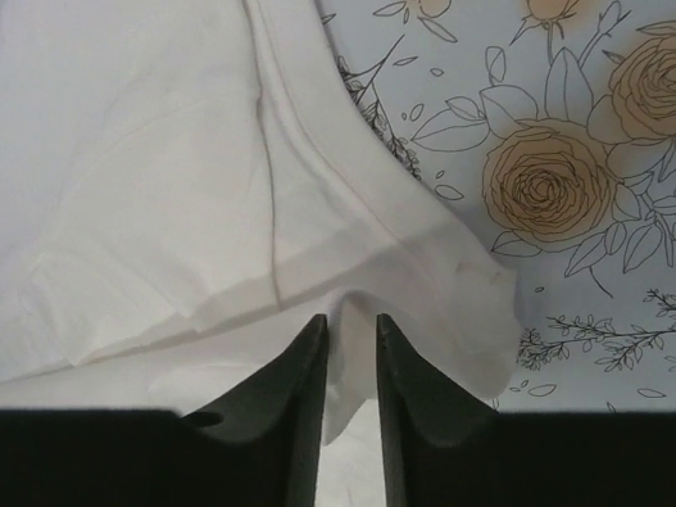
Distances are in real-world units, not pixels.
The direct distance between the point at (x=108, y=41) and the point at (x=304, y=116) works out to 96 mm.
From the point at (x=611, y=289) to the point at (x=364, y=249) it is 86 mm.
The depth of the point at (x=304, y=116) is 183 mm.
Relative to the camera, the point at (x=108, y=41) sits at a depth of 212 mm.
